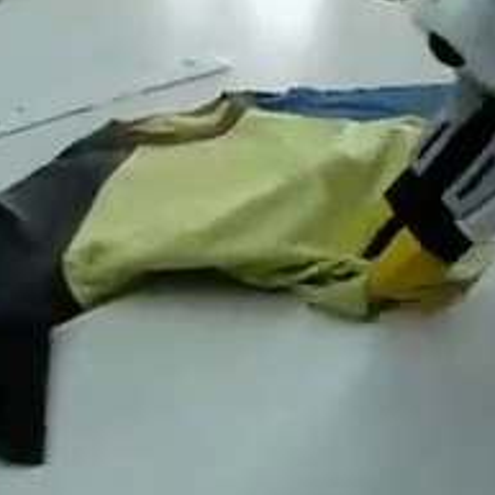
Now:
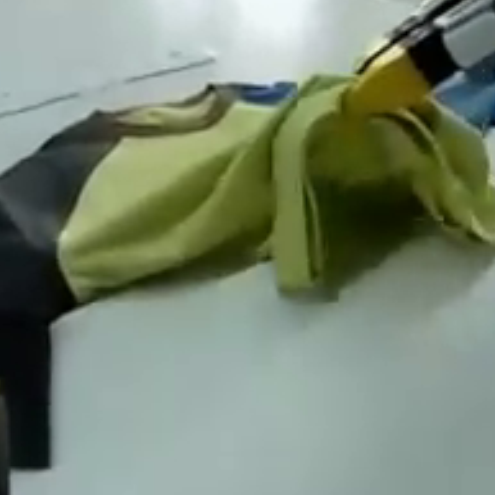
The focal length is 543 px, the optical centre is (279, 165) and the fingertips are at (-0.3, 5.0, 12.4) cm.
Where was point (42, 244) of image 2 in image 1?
[51, 252]
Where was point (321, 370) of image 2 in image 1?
[334, 371]
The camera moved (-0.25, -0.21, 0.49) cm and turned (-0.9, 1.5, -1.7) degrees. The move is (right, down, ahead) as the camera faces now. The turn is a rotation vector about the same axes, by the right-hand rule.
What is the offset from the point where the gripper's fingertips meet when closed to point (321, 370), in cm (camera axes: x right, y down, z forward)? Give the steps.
Match in image 1: (334, 371)
Lens distortion: too large to triangulate
Estimated depth ≈ 24.4 cm
Right of the camera ≈ 2.0 cm
Down from the camera ≈ 9.7 cm
From the fingertips = (right, down, depth) - fingertips = (2.0, 9.7, 24.4) - (-0.3, 5.0, 12.4) = (2.3, 4.7, 12.0) cm
Is that point where the fingertips would close? no
